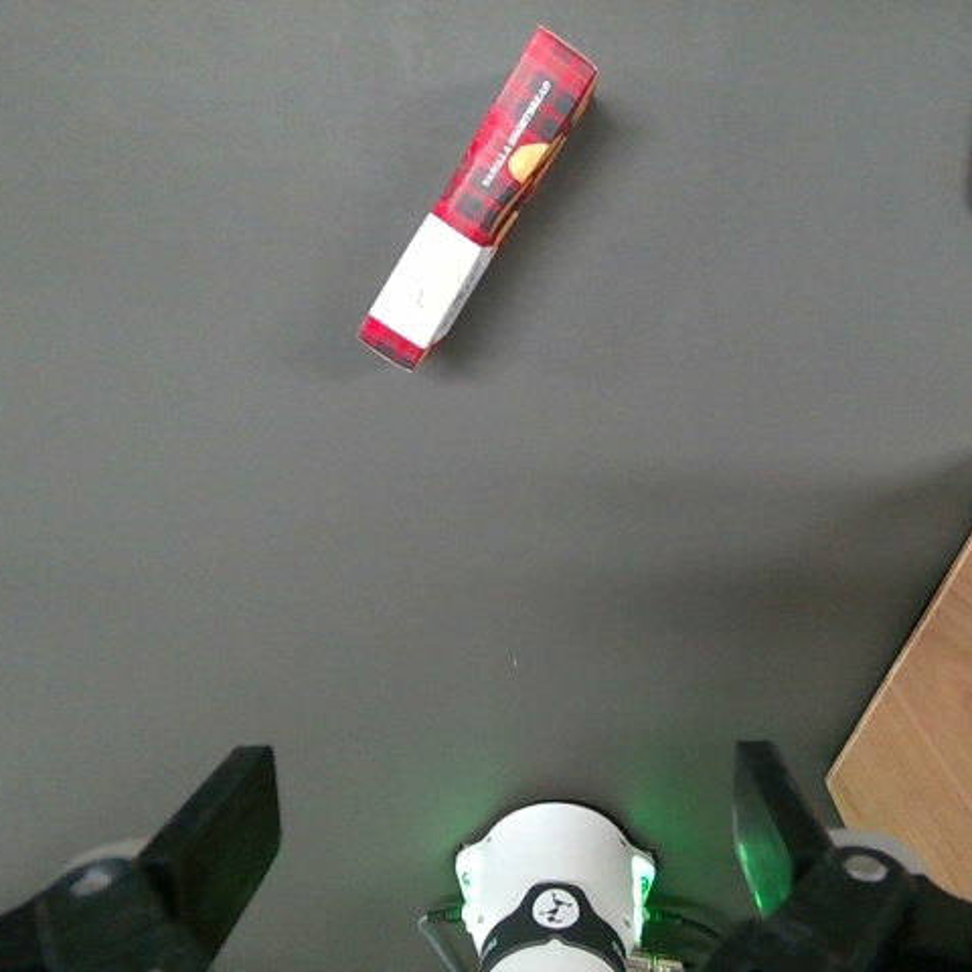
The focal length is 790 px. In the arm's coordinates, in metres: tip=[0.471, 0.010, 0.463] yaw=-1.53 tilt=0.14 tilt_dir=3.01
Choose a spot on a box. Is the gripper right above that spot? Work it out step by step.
Box: pixel (541, 102)
Where the gripper would land: (552, 387)
Gap right in the image ≈ -0.002 m
Gap up in the image ≈ 0.182 m
Image right, in the arm's axes = (cos(yaw), sin(yaw)) = (cos(-1.53), sin(-1.53)) = (0.041, -0.999)
Image up, in the arm's axes = (-sin(yaw), cos(yaw)) = (0.999, 0.041)
Move = gap right · image right + gap up · image up = -0.002 · (0.041, -0.999) + 0.182 · (0.999, 0.041) = (0.182, 0.009) m
New position = tip + move = (0.471, 0.010) + (0.182, 0.009) = (0.653, 0.019) m
Length of the move = √(0.182² + 0.009²) = 0.182 m
Lined up (within 0.02 m)? 0.182 ≥ 0.02, so no
